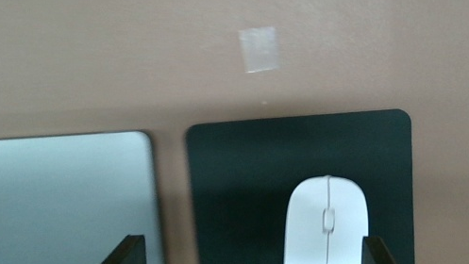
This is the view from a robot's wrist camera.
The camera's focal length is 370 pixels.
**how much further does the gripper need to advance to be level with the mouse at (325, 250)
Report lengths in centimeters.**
9.4 centimeters from the fingertips.

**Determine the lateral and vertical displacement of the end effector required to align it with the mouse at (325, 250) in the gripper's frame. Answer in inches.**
Go 1.7 inches to the right and 1.9 inches down.

